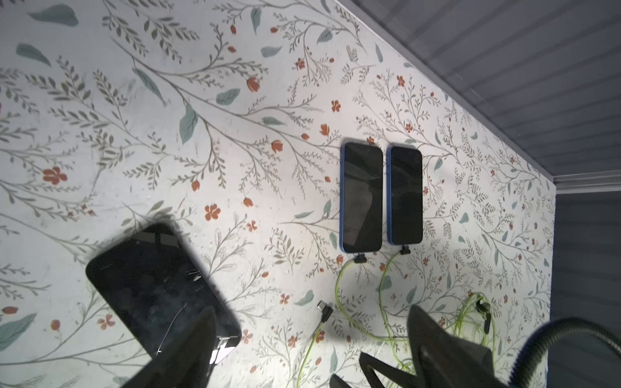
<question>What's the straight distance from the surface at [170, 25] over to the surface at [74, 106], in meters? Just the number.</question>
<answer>0.119</answer>
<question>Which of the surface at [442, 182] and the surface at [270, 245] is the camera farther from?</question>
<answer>surface at [442, 182]</answer>
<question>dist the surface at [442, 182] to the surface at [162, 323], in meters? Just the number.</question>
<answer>0.452</answer>
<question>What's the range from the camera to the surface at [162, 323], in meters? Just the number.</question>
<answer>0.205</answer>
